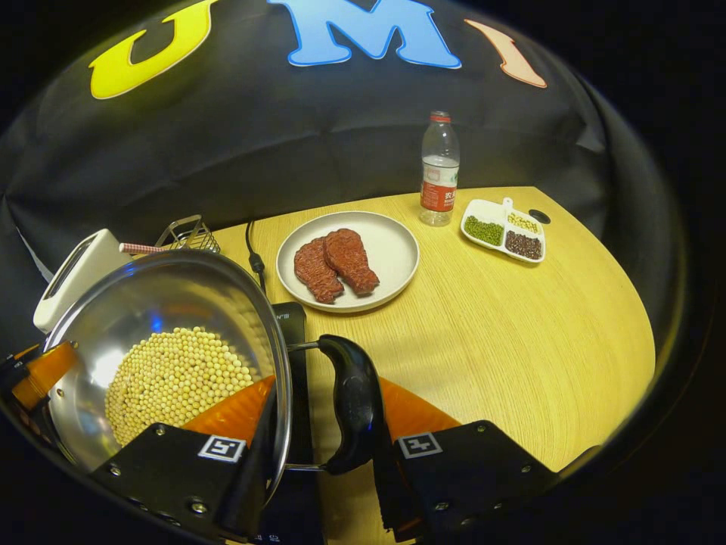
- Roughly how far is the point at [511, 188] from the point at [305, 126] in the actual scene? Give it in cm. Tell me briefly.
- Estimated: 53.2 centimetres.
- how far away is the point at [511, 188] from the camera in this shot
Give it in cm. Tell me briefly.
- 52.7 centimetres or so.
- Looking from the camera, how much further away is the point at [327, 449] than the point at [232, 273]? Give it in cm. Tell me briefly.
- Around 3.6 centimetres, I think.
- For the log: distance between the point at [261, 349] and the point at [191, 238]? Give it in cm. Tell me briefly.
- About 27.9 centimetres, straight-line.
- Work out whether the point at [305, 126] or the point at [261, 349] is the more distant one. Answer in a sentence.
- The point at [305, 126] is more distant.
